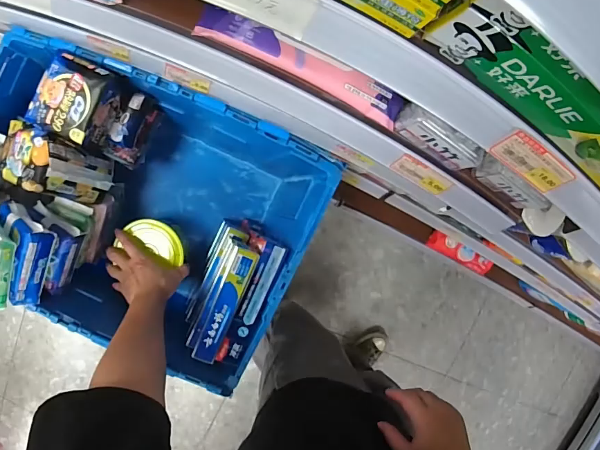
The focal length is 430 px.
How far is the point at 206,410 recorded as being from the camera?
1.482 metres

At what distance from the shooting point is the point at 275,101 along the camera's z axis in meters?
0.427

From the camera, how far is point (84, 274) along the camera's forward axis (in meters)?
0.719

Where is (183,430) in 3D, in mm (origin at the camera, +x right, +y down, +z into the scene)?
(-446, 820, 1506)

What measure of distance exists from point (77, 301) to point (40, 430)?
16.27 inches

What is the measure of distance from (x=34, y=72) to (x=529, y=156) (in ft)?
2.475

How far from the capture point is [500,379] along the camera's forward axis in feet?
5.670

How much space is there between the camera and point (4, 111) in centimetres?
58.2

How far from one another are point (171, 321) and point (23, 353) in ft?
3.336

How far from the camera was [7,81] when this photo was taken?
57.1cm

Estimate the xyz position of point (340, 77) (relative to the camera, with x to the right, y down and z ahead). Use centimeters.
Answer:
(4.2, -13.9, 38.8)

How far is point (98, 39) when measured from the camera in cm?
52.8

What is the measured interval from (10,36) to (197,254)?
0.578 m

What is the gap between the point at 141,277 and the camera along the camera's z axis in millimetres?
665

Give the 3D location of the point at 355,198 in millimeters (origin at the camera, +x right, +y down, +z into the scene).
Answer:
(168, -80, 1265)

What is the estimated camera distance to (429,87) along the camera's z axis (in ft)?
0.879
